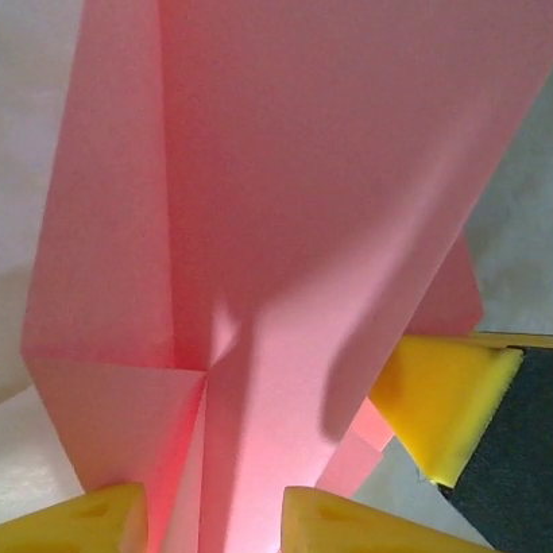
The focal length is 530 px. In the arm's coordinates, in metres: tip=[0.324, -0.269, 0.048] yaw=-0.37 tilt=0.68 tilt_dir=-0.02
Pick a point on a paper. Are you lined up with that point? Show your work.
Paper: at (278, 157)
Where the gripper would land if lowered straight down: (169, 475)
Error right in the image ≈ 0.024 m
Error up in the image ≈ 0.061 m
Image right, in the arm's axes = (cos(yaw), sin(yaw)) = (cos(-0.37), sin(-0.37)) = (0.932, -0.362)
Image up, in the arm's axes = (-sin(yaw), cos(yaw)) = (0.362, 0.932)
Move = error right × image right + error up × image up = 0.024 × (0.932, -0.362) + 0.061 × (0.362, 0.932) = (0.044, 0.048) m
New position = tip + move = (0.324, -0.269) + (0.044, 0.048) = (0.368, -0.221) m
Length of the move = √(0.044² + 0.048²) = 0.065 m
Lined up (within 0.02 m)? 0.065 ≥ 0.02, so no
